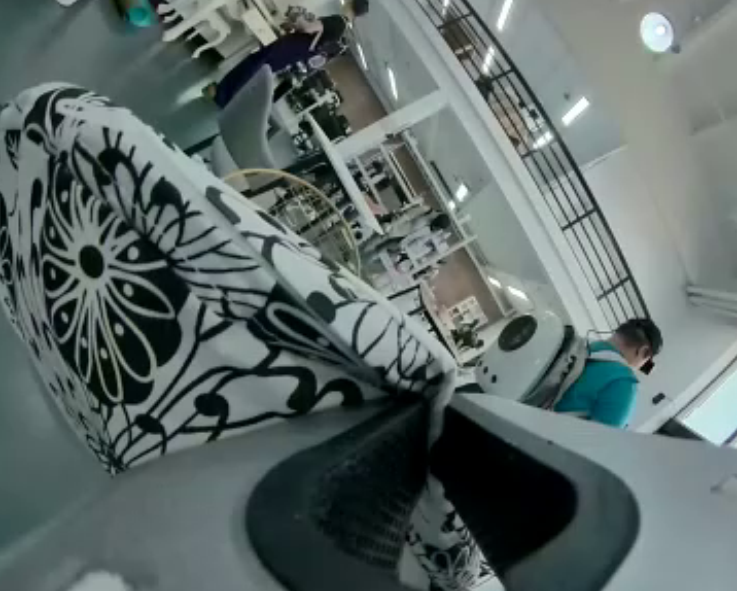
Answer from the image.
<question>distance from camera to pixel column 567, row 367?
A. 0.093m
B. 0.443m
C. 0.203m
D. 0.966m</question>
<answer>D.</answer>
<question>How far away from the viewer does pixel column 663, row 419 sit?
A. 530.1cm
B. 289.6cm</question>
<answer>B.</answer>
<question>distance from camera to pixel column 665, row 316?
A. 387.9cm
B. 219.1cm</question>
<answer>A.</answer>
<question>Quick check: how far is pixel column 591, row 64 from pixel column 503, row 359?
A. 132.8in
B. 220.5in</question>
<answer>B.</answer>
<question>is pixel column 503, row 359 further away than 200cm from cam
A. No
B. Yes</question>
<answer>A.</answer>
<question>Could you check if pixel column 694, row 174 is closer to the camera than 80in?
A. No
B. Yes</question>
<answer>A.</answer>
